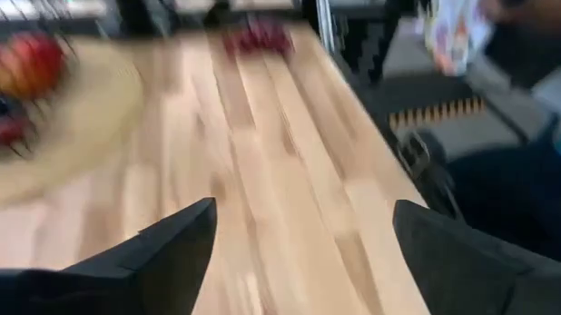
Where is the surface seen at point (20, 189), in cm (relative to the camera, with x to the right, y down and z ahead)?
(-30.5, 3.7, 34.6)

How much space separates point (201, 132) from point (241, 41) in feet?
0.777

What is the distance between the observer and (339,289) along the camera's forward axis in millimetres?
297

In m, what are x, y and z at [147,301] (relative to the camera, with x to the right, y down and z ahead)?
(-0.028, 0.030, 0.061)

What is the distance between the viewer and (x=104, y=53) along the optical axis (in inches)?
21.03

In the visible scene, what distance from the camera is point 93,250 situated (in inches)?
12.06

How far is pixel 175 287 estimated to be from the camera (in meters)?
0.073

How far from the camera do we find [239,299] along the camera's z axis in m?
0.285

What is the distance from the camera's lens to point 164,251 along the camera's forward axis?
0.222 feet

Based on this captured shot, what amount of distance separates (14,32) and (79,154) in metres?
0.354

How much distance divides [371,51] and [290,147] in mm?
455

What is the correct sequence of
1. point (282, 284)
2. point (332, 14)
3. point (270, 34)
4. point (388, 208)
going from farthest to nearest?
point (332, 14) > point (270, 34) > point (388, 208) > point (282, 284)

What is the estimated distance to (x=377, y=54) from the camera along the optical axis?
0.743 metres

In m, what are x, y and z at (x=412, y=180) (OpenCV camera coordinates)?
(0.178, 0.031, 0.393)

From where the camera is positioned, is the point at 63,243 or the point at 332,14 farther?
the point at 332,14

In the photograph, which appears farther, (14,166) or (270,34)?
(270,34)

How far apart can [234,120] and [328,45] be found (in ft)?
0.931

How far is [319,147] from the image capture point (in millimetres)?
421

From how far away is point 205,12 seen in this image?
618 millimetres

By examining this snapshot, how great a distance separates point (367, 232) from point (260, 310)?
0.483ft

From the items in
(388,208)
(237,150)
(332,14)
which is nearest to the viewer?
(388,208)

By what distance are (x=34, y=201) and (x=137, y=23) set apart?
1.265 feet

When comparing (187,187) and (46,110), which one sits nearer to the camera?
(187,187)
